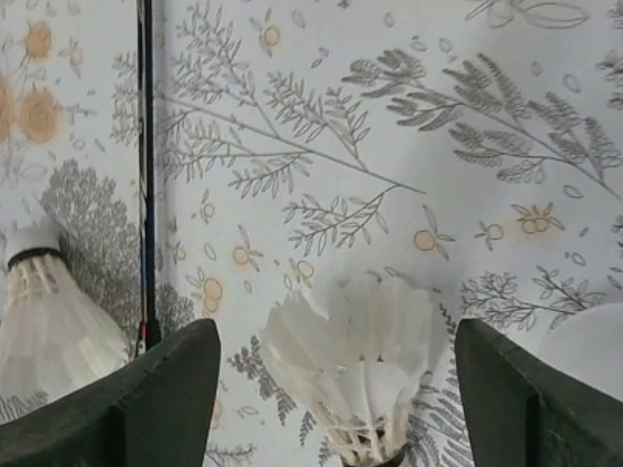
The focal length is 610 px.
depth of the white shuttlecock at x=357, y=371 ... 0.21 meters
